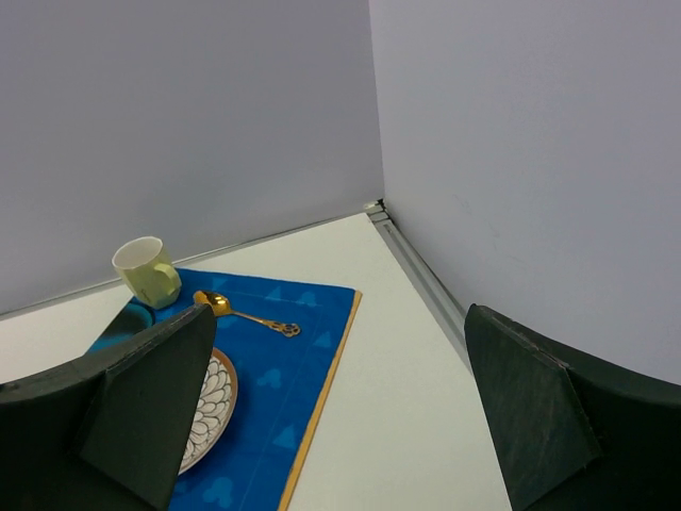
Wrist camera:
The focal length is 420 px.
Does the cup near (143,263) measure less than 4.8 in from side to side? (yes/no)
Yes.

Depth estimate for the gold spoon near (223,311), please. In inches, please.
Roughly 27.7 in.

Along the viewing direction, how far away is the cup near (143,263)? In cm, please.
Roughly 66.0 cm.

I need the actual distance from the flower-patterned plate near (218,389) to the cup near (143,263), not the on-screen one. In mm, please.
Roughly 237 mm.

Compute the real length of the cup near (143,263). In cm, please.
Roughly 12.5 cm.

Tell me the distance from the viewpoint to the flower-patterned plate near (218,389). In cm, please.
Roughly 57.9 cm.

